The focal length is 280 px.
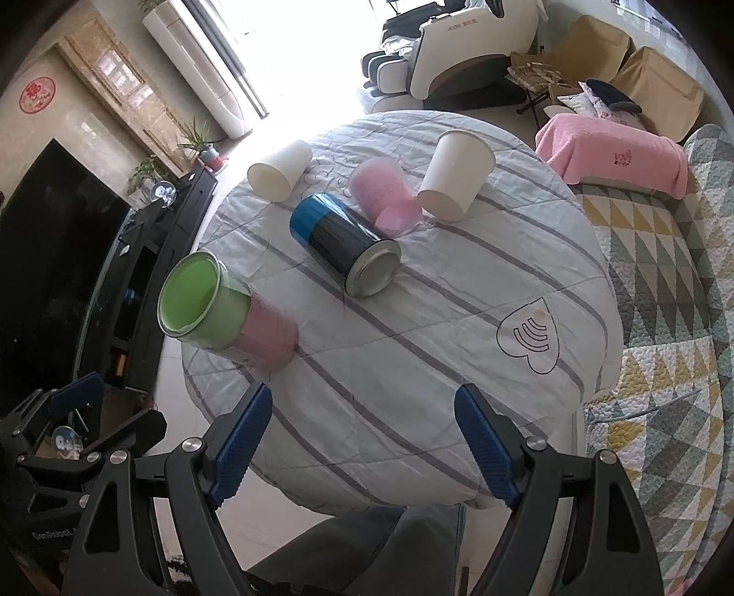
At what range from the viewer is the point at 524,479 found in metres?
0.06

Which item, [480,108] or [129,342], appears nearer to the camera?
[129,342]

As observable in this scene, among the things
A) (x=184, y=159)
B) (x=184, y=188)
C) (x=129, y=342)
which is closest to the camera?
(x=129, y=342)

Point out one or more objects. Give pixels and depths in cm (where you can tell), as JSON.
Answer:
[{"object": "pink towel", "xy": [615, 154]}, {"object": "translucent pink plastic cup", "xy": [386, 197], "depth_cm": 25.7}]

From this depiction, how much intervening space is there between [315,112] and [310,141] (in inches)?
78.23

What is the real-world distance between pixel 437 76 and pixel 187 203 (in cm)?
171.6

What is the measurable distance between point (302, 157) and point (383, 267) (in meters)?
0.23

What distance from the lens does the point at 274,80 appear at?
209.1cm

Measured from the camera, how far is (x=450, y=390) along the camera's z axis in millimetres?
220

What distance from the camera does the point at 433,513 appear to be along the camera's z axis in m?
0.48

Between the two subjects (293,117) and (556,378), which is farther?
(293,117)

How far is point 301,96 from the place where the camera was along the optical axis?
212.8cm

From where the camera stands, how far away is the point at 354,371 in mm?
251

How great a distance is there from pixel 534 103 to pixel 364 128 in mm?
1526

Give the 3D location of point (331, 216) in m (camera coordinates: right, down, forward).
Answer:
(-0.029, -0.091, 0.253)

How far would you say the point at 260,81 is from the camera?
1.90m

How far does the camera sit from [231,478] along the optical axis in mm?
72

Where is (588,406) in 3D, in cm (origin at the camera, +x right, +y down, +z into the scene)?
(58.5, 24.1, 52.9)
